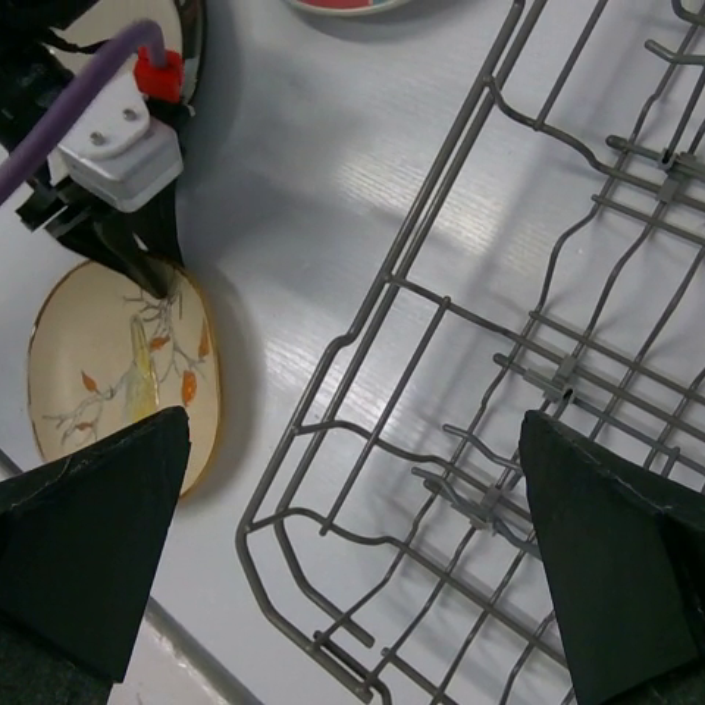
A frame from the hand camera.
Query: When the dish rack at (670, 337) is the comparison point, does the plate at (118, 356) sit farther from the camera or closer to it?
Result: farther
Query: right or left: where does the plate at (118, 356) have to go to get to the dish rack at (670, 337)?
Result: right
